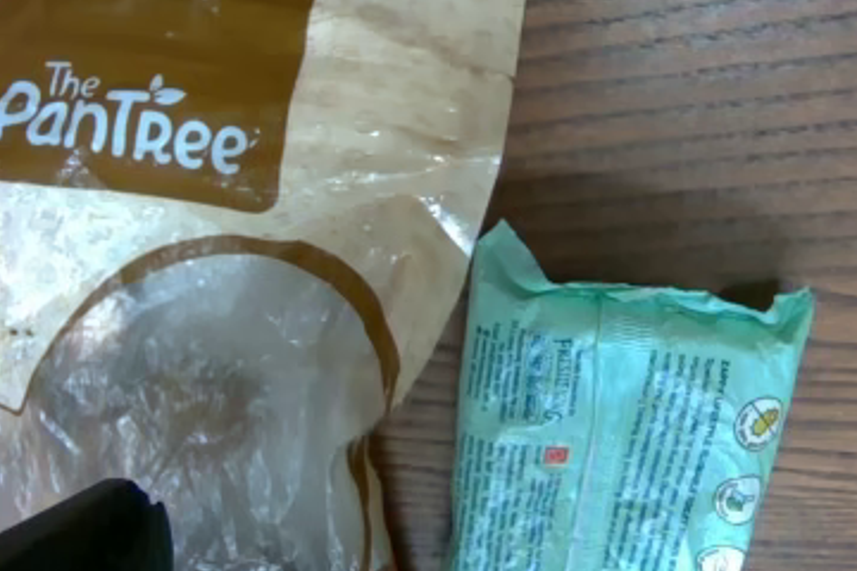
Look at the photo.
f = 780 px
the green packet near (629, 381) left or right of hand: right
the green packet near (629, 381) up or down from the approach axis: down
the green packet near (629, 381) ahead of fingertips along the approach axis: 6.7 cm
